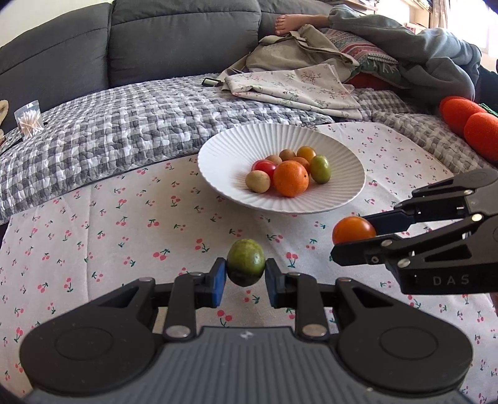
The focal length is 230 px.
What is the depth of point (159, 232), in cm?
24.1
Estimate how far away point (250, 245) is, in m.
0.148
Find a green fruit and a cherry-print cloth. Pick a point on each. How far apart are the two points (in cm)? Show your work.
Green fruit: pixel (246, 263), depth ≈ 14.2 cm
Cherry-print cloth: pixel (124, 224), depth ≈ 24.9 cm
Gap in the image plane ≈ 14.4 cm
Depth gap = 24.9 - 14.2 = 10.7 cm
Straight-line distance = √(gap in the image plane² + depth gap²) = √(14.4² + 10.7²) = 17.9 cm
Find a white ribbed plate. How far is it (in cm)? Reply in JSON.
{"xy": [345, 162], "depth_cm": 29.6}
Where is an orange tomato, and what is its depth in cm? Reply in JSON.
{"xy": [353, 230], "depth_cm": 16.0}
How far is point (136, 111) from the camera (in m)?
0.357
